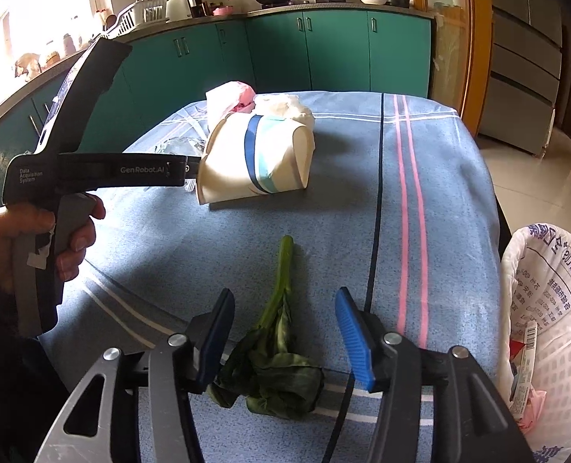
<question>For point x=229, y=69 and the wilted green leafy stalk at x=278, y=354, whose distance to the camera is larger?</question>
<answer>point x=229, y=69</answer>
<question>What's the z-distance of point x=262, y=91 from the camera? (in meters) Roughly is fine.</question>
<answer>1.59 meters</answer>
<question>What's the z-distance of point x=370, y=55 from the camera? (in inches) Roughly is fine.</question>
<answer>46 inches</answer>
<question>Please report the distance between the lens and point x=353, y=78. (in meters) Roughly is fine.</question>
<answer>1.34 meters</answer>
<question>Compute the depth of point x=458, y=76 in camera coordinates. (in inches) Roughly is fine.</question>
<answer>29 inches</answer>
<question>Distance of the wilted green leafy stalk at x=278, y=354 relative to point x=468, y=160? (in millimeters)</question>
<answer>255 millimeters</answer>
